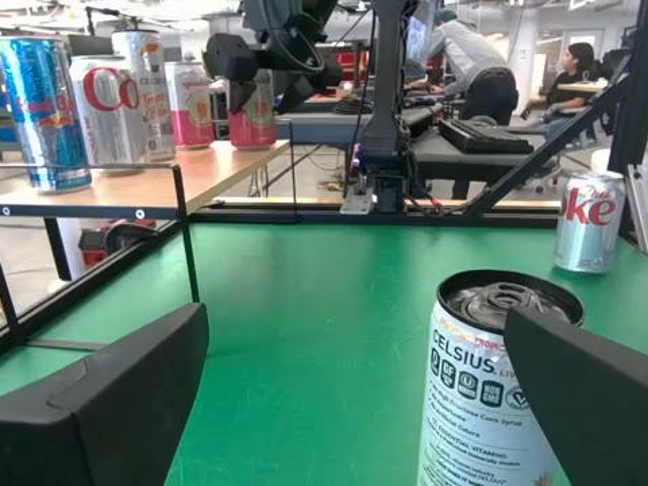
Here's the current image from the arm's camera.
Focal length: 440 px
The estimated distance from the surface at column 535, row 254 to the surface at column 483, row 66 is 89.7 cm.
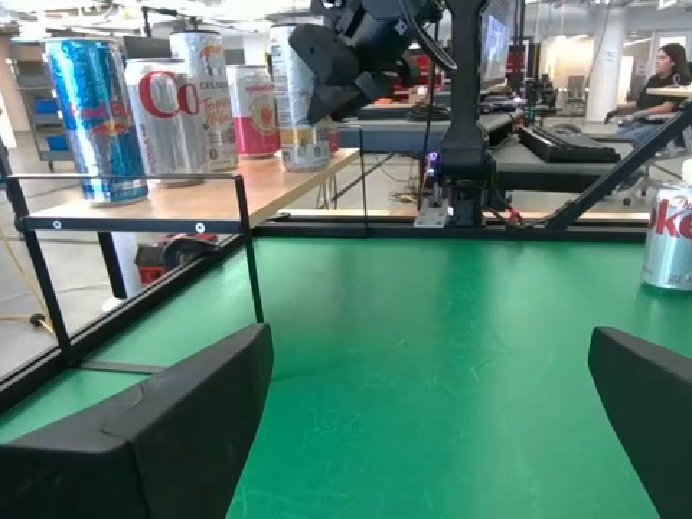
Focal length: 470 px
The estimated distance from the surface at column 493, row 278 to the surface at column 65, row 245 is 362.6 cm.
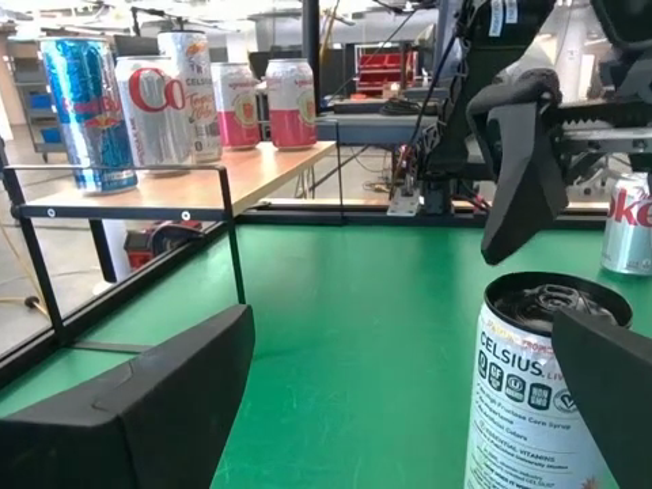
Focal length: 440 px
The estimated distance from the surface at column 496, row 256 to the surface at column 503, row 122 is 6.2 cm.
